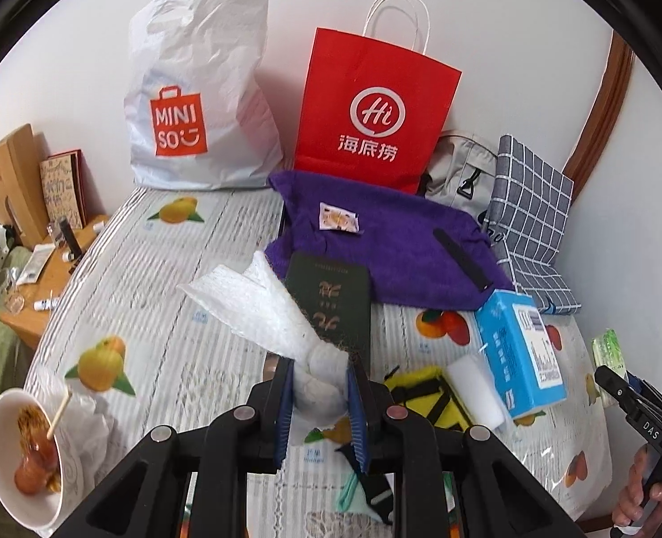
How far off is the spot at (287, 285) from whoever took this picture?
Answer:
23.1 cm
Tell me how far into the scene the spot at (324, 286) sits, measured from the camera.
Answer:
23.5 cm
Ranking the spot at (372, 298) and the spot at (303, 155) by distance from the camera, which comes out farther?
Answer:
the spot at (303, 155)
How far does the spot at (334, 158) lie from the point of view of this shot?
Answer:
43.1 cm
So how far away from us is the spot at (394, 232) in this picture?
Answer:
41.7 cm
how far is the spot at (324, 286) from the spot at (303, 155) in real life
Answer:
28.6 cm
